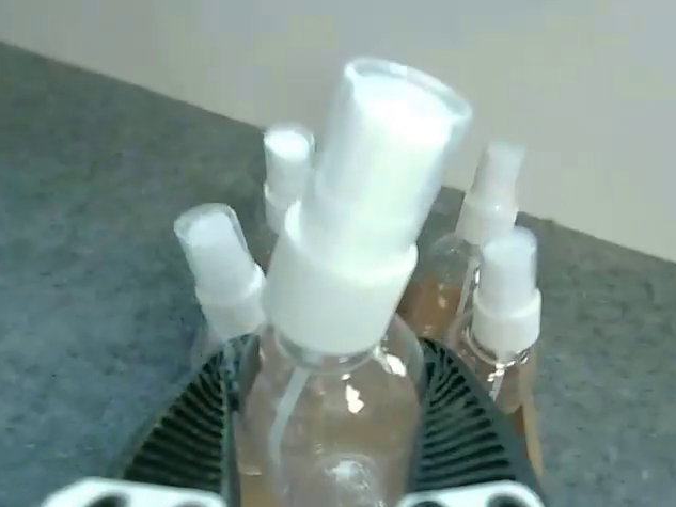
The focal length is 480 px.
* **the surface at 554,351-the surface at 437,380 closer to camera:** the surface at 437,380
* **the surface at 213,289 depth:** 146mm
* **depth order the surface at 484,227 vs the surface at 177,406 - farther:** the surface at 484,227
